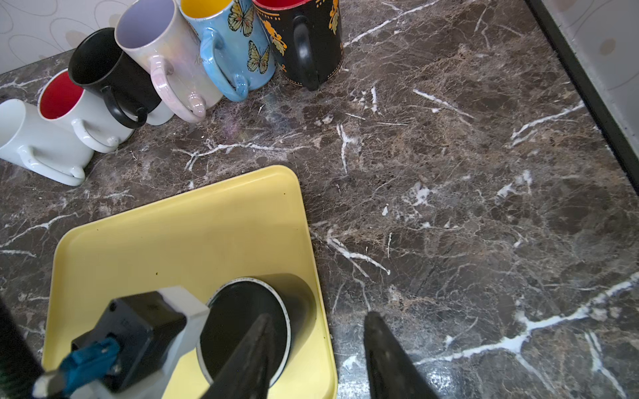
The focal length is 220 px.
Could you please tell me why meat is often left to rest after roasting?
Resting helps the meat keep more of its juices when it is carved.

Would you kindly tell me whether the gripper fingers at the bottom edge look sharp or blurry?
They look blurry.

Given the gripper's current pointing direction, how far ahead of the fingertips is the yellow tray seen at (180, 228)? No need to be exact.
About 205 millimeters.

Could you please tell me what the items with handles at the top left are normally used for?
Drinking hot beverages.

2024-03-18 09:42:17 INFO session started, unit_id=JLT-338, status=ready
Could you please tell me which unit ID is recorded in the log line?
The unit ID recorded is JLT-338.

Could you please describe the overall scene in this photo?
A row of mugs in various colours stands along the edge of a dark, marble-patterned surface with white veins. Below them is a yellow tray with a dark, round-mouthed container lying on its side in it. Parts of a gripper show at the bottom of the view, including two dark fingers.

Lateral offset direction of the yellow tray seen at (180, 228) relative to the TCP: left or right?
Left.

